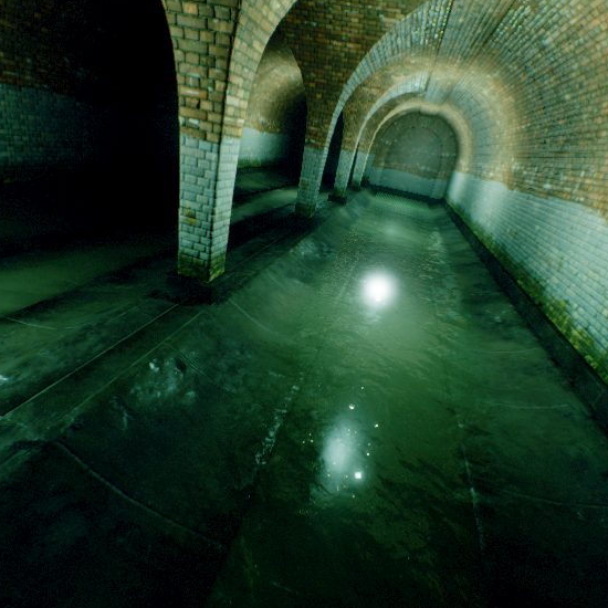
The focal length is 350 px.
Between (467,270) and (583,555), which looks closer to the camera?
(583,555)

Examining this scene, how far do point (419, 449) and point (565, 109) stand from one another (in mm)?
6385

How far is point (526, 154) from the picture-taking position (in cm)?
811

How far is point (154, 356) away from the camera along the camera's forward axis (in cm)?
322

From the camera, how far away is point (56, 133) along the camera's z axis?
280 inches

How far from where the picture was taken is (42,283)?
4.94 metres

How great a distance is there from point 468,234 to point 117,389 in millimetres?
11548

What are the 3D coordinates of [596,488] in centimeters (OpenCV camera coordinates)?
(246, 154, 300)

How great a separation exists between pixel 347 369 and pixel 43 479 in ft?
10.3

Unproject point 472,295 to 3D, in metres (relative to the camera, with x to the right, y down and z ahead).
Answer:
(3.44, -0.18, 7.22)

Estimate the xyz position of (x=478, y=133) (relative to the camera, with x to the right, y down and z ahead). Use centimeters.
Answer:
(662, -651, 1328)

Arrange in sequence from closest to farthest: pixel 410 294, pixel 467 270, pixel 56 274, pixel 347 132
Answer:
pixel 56 274 < pixel 410 294 < pixel 467 270 < pixel 347 132

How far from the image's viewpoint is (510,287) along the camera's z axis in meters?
6.91

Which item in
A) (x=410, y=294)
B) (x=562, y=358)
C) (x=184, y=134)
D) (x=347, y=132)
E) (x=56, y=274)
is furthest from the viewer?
(x=347, y=132)

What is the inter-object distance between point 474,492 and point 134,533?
2.59 meters

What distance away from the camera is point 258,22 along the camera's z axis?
10.8ft

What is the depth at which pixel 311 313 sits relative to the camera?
534 cm

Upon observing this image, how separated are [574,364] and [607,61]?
3.94 meters

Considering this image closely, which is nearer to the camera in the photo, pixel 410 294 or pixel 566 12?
pixel 566 12

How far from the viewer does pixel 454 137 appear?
1933 centimetres

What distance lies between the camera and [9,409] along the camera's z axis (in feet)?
7.98

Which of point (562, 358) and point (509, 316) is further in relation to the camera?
point (509, 316)

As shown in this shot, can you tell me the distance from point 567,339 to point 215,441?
15.5 ft
